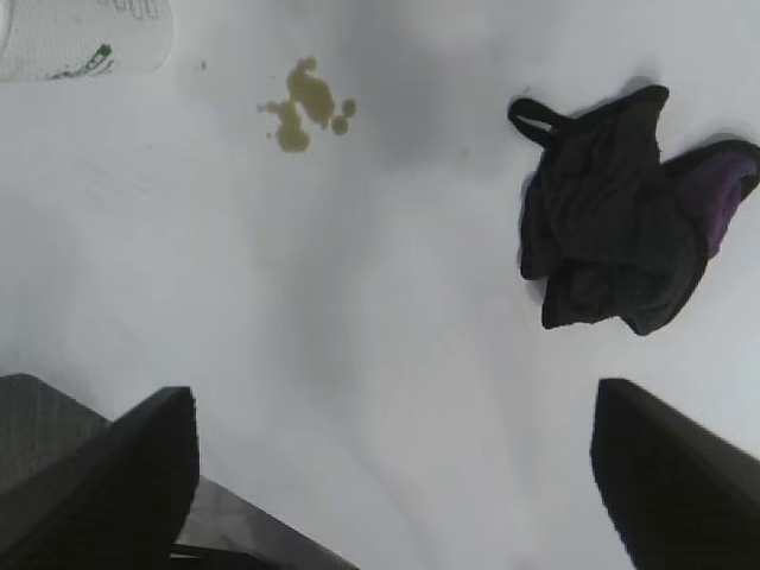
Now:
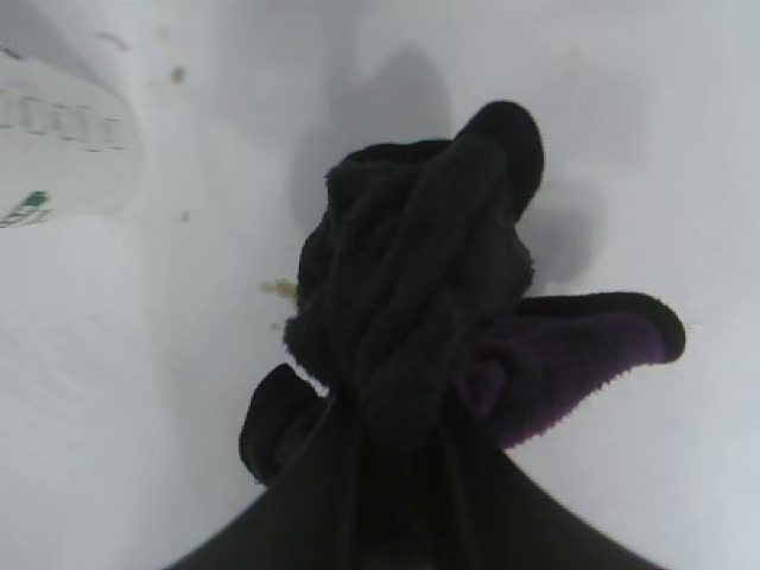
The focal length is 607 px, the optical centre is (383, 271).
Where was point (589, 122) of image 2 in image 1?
out of view
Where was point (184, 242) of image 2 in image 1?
[205, 85]
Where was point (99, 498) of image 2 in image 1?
[168, 273]
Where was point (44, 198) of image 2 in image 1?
[110, 50]
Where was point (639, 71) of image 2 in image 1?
out of view
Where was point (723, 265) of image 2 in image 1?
[550, 51]
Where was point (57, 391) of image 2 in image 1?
[133, 203]
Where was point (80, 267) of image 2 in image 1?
[138, 113]
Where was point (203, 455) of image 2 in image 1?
[233, 234]
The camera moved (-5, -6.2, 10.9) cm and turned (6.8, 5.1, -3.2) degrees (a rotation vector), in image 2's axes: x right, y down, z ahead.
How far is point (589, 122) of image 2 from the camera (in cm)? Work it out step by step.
Same point in image 1: out of view, so can't triangulate
Depth ~ 20.1 cm
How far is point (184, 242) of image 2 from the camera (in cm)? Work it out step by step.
Same point in image 1: (205, 85)
Lens distortion: small
With the camera's turn undone = (205, 85) rotated by (-6.8, -5.1, 3.2) degrees = (160, 146)
Shift in y = 146 - 242 = -96 px
Pixels from centre = 146 - 271 = -125 px
Depth = (focal length * move down - pixels from centre * move ahead) / shift = (607 * (-6.2) - (-125) * 10.9) / (-96) = (-3763.4 - (-1362.5)) / (-96) = -2400.9 / (-96) = 25.0 cm
